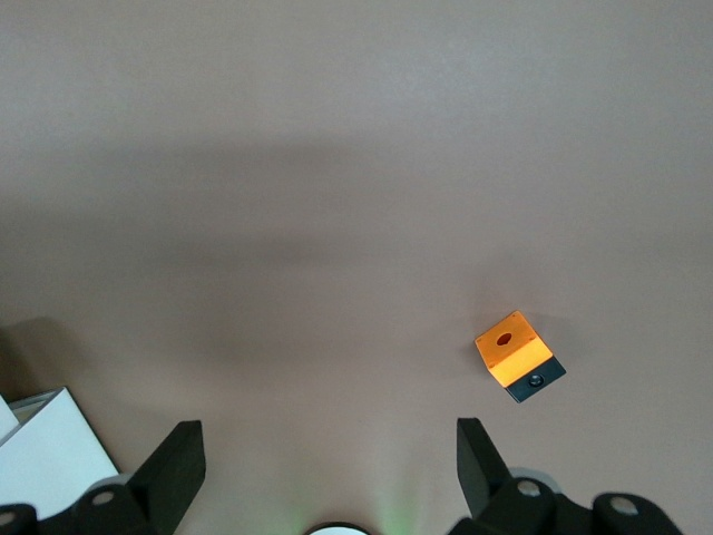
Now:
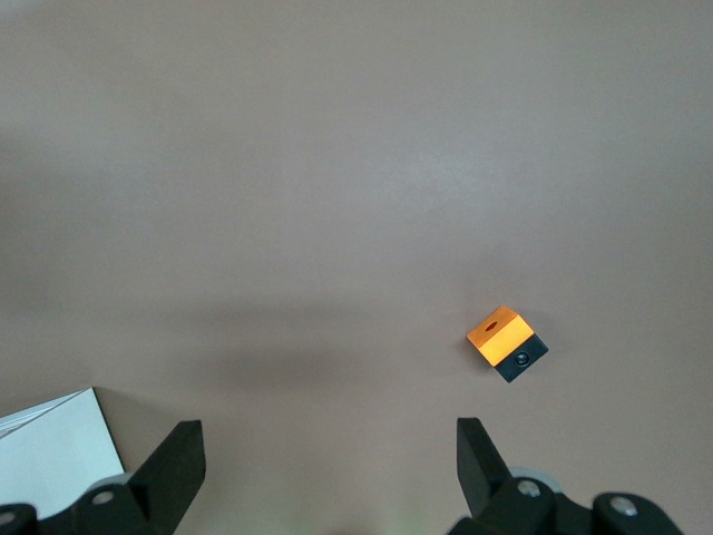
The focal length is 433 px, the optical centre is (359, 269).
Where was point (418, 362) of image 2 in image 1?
[419, 366]
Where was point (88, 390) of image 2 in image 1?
[63, 390]
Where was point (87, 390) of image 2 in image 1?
[62, 390]
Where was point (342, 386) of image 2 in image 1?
[336, 387]
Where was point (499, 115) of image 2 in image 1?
[540, 84]
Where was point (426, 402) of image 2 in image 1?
[425, 404]
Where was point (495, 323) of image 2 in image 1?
[508, 337]
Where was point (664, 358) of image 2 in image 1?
[685, 365]
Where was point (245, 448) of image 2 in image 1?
[235, 442]
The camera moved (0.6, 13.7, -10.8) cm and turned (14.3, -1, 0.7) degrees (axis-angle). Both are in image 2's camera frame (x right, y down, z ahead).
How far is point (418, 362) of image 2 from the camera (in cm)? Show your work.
In image 1: (419, 366)
Lens distortion: small
Without the rotation = (419, 366) rotated by (-14.3, 1, -0.7) degrees = (435, 488)
Disparity in y = 488 - 362 = 126 px
Pixels from centre = 488 - 269 = 219 px
Depth = (focal length · move down - pixels from centre · move ahead) / disparity = (433 · 13.7 - 219 · (-10.8)) / 126 = (5932.1 - (-2365.2)) / 126 = 8297.3 / 126 = 65.9 cm
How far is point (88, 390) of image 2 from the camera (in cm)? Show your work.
In image 1: (63, 390)
Lens distortion: small
Without the rotation = (63, 390) rotated by (-14.3, 1, -0.7) degrees = (44, 520)
Disparity in y = 520 - 390 = 130 px
Pixels from centre = 520 - 269 = 251 px
Depth = (focal length · move down - pixels from centre · move ahead) / disparity = (433 · 13.7 - 251 · (-10.8)) / 130 = (5932.1 - (-2710.8)) / 130 = 8642.9 / 130 = 66.5 cm
